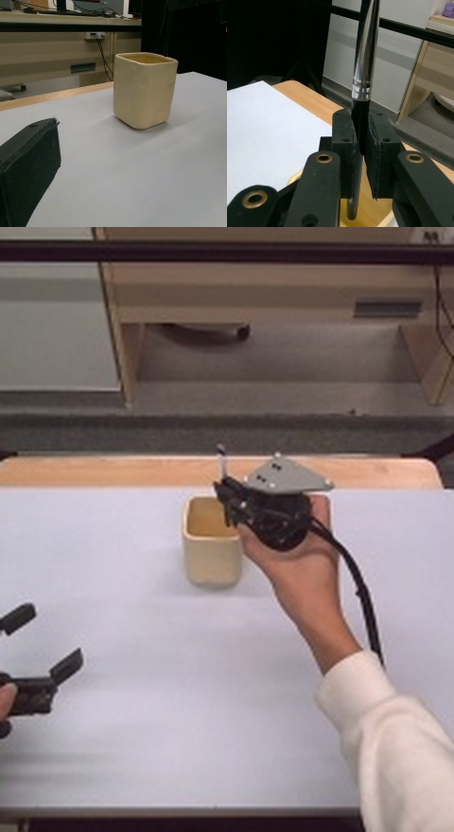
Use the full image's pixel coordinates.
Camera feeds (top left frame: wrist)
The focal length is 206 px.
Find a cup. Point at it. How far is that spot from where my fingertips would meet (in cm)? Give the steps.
Where the fingertips would meet: at (150, 127), depth: about 11.4 cm
Cup: at (145, 90), depth: about 29.6 cm
Ahead = object depth - fingertip depth = 29.6 - 11.4 = 18.2 cm
Right of the fingertips: about 0.8 cm
Down from the fingertips: about -4.1 cm
Total distance = sqrt(ahead^2 + right^2 + down^2) = sqrt(18.2^2 + 0.8^2 + (-4.1)^2) = 18.7 cm
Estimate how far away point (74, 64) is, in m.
1.528
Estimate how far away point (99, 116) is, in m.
0.368
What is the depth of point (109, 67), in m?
1.712
